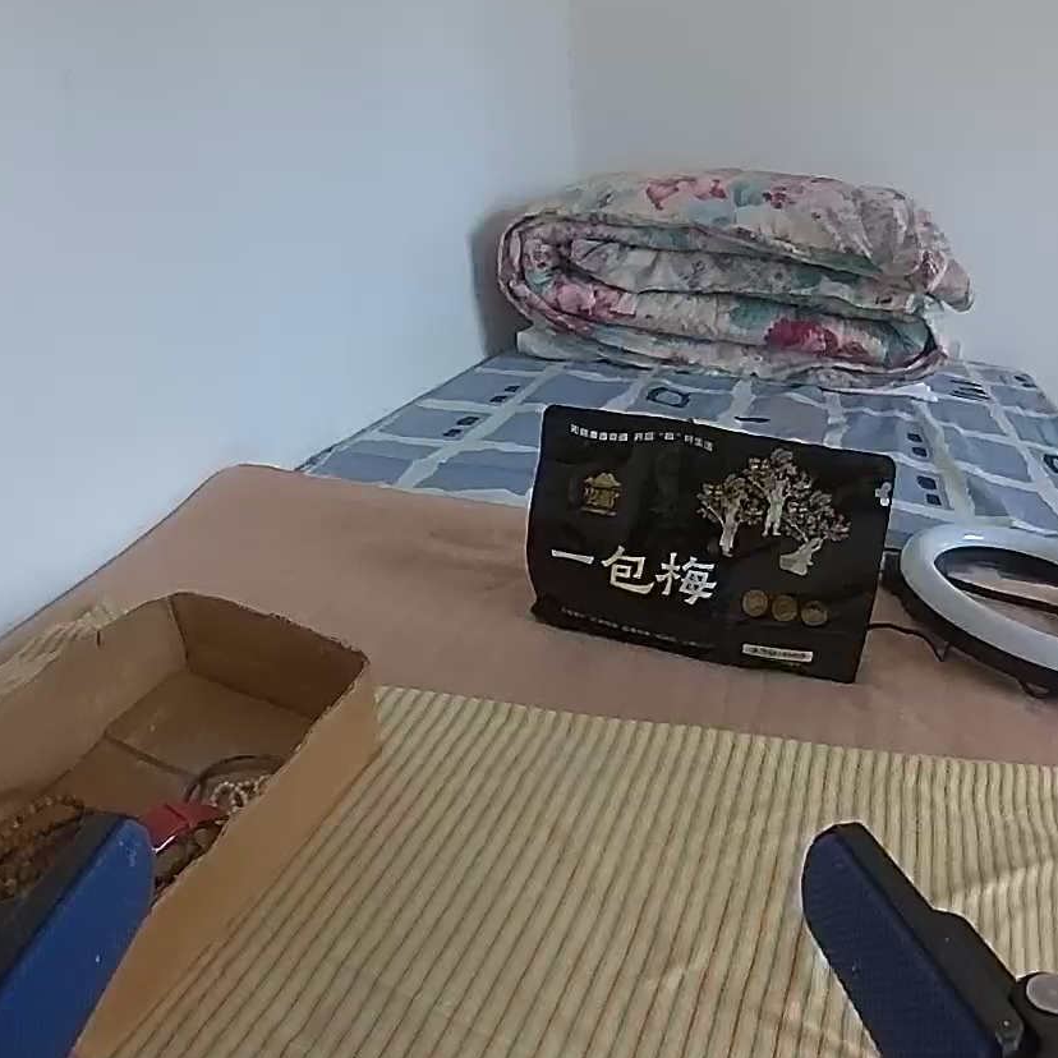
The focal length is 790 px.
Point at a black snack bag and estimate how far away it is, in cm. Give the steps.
Pixel: (694, 539)
Opposite edges: (684, 653), (723, 430)
Size in the image = sqrt((723 - 684)^2 + (653 - 430)^2) = 226 px
Actual size ≈ 14.8 cm
Depth = focal length * actual size / size in the image = 790 * 14.8 / 226 = 51.7 cm
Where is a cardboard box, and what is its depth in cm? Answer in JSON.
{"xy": [183, 684], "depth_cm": 48.5}
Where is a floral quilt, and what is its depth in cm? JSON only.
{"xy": [744, 275], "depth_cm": 108.1}
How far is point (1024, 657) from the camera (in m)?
0.429
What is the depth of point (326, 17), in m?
0.750
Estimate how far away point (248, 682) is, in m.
0.479
